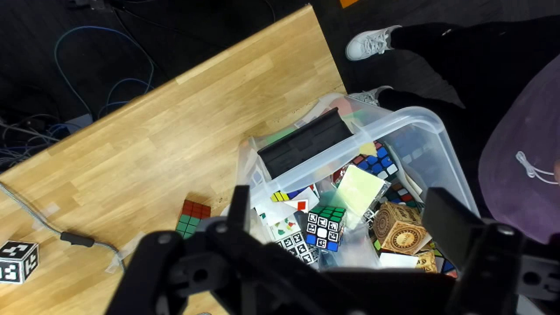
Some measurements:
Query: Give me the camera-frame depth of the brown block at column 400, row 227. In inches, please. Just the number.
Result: 20.8
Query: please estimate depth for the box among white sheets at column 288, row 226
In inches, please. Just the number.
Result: 22.2
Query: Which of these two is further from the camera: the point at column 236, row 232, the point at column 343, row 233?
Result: point at column 343, row 233
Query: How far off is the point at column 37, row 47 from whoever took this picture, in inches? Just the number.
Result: 46.4
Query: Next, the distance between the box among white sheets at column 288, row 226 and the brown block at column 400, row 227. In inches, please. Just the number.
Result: 7.3
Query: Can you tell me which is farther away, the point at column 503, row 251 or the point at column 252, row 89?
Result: point at column 252, row 89
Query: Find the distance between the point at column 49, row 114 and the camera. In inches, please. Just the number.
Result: 50.0
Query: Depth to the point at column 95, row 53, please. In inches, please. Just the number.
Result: 47.9
